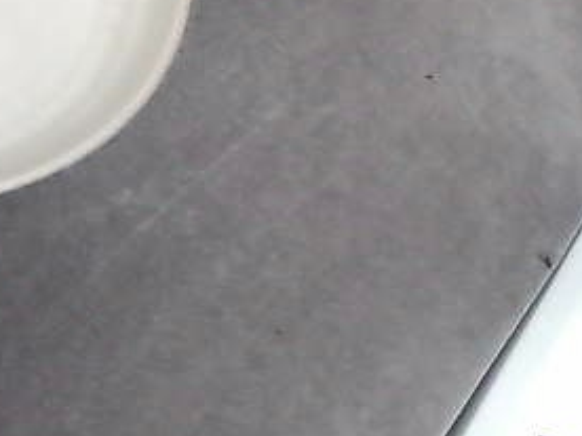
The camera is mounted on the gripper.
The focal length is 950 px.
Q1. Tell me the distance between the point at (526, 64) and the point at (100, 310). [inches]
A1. 10.7in.

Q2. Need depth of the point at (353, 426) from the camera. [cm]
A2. 36.7cm.

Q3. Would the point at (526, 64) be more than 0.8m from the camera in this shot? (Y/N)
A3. N.

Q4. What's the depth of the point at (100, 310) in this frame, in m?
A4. 0.340m.

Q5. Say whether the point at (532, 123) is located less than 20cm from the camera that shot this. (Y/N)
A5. N.

